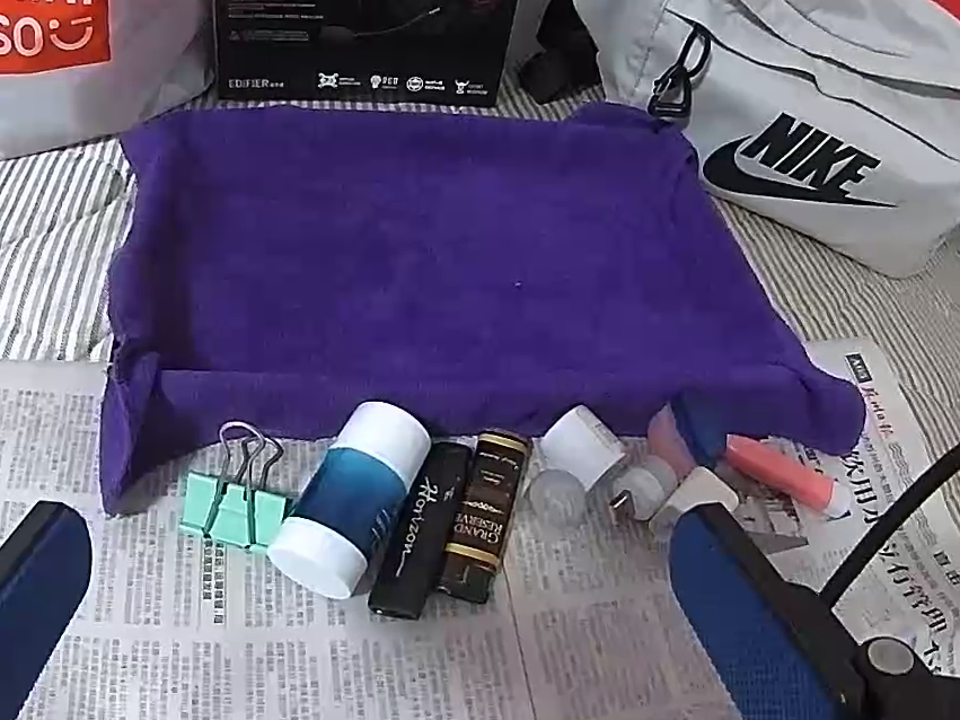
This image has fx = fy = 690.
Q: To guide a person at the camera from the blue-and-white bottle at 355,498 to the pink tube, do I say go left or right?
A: Right.
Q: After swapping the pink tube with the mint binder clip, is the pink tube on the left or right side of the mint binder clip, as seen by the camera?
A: Left.
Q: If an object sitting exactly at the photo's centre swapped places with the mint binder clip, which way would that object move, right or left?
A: Left.
